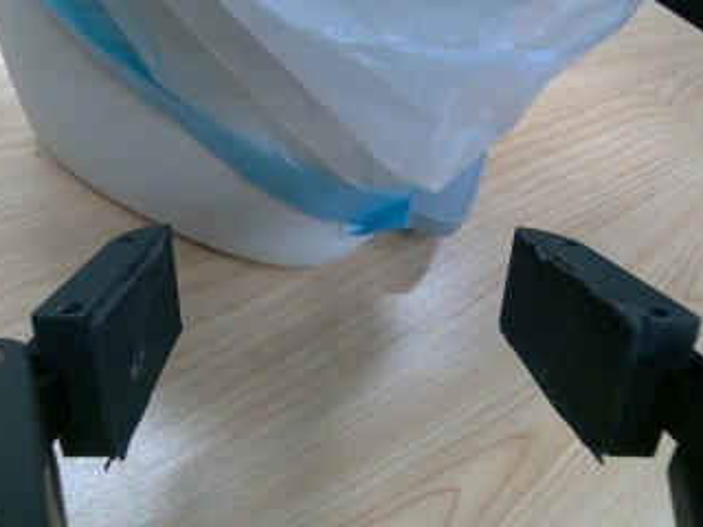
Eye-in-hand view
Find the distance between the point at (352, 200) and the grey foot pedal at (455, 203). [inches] I get 2.8 in.
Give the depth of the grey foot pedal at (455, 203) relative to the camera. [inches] Its depth is about 8.5 in.
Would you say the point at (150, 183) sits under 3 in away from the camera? no
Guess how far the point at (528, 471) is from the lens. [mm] Looks like 187 mm.
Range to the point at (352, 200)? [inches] 6.3 in.
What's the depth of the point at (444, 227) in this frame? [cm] Somewhere near 21.2 cm.
